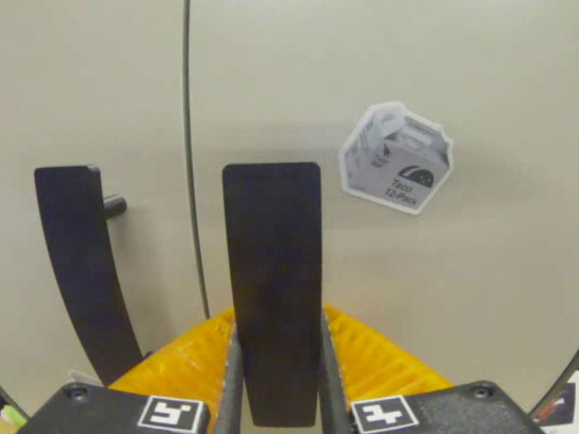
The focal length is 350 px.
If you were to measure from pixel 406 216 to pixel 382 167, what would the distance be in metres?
0.026

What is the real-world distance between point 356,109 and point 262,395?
0.142 metres

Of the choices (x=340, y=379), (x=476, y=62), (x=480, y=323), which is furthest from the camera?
(x=480, y=323)

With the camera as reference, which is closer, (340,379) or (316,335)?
(340,379)

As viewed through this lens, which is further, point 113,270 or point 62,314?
point 62,314

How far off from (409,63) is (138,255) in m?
0.154

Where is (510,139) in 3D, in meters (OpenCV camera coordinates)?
(0.101, -0.036, 0.129)

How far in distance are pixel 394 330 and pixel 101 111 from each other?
0.599 ft

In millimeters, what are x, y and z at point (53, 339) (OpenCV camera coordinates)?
(-149, 96, 170)

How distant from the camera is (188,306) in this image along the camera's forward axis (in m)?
0.157

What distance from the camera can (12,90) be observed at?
0.125m

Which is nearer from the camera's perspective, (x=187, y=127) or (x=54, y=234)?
(x=54, y=234)

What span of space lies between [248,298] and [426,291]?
0.088m

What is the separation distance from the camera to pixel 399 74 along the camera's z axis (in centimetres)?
12.3

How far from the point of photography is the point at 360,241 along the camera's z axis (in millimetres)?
144

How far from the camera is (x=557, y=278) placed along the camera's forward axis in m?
0.150

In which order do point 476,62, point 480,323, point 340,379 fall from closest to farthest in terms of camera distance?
point 340,379
point 476,62
point 480,323

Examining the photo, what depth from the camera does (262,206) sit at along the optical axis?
0.335 feet

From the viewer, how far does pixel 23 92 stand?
0.126m

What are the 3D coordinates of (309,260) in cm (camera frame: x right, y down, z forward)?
(0.6, 1.6, 10.8)

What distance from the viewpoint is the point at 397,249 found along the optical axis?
145 mm

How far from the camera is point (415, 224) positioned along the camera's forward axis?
14.2cm

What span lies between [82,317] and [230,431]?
0.084m
